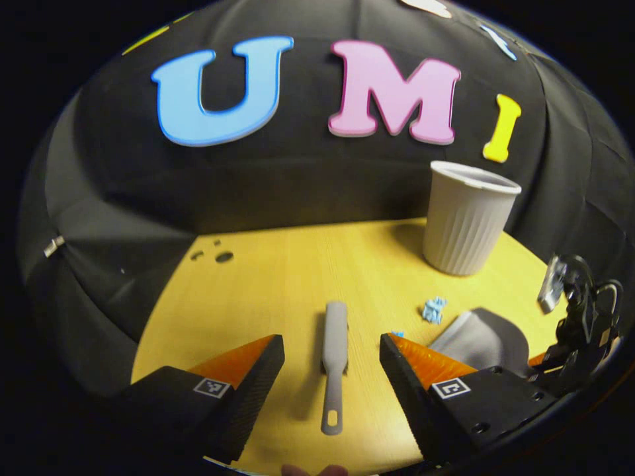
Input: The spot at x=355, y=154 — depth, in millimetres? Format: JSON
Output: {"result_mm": 440}
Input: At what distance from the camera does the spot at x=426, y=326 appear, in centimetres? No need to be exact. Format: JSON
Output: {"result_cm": 29}
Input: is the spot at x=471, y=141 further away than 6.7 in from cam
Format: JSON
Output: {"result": true}
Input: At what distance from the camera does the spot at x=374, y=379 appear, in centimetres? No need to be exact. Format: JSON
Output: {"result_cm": 22}
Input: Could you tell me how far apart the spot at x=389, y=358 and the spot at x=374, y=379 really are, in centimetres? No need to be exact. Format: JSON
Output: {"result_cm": 17}
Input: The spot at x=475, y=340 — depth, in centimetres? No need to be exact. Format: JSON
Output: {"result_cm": 22}
